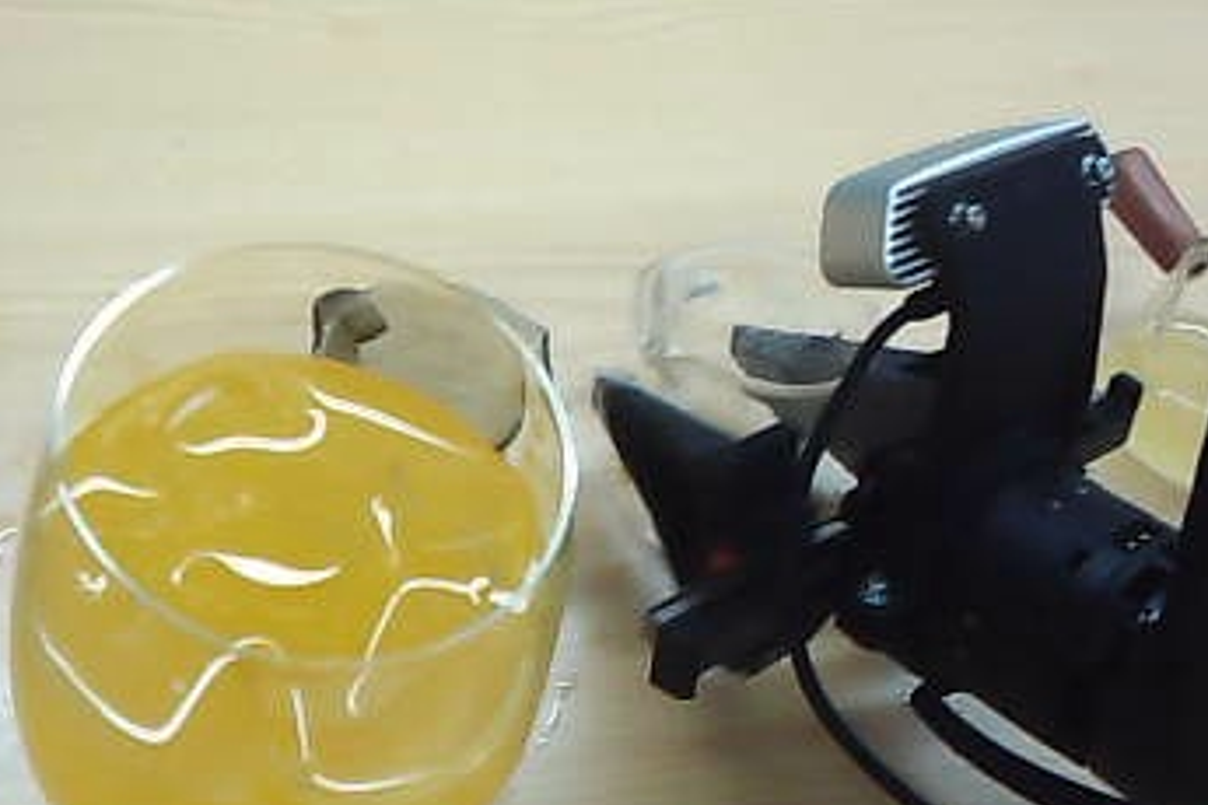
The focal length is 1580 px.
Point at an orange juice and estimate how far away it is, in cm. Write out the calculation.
Position in the image: (278, 698)
Edges: (19, 577), (532, 705)
Span in pixels = sqrt((532 - 19)^2 + (705 - 577)^2) = 529 px
Real span: about 7.0 cm
Depth = focal length * real span / span in pixels = 1580 * 7.0 / 529 = 20.9 cm
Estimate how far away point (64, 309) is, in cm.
45.4
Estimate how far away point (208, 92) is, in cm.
52.1
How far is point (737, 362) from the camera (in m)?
0.461
